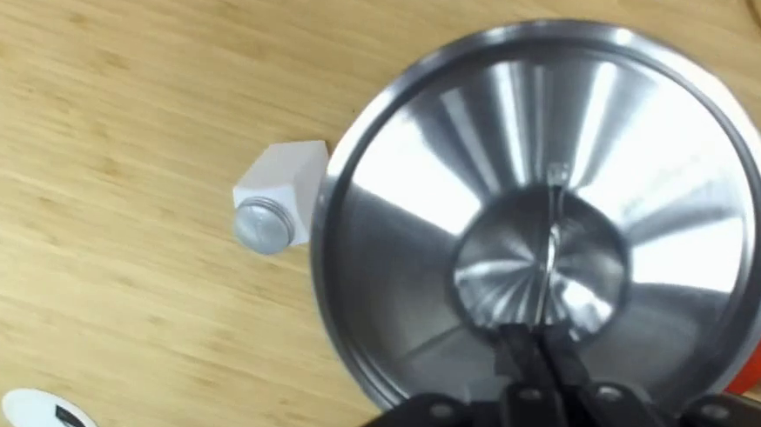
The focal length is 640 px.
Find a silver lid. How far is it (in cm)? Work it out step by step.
Position in the image: (261, 223)
Edges: (233, 226), (292, 226)
Size in the image = 292 - 233 = 59 px
Physical size ~ 3.2 cm
Distance = focal length * physical size / size in the image = 640 * 3.2 / 59 = 34.7 cm
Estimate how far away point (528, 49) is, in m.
0.167
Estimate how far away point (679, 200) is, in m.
0.177
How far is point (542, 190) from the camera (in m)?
0.177
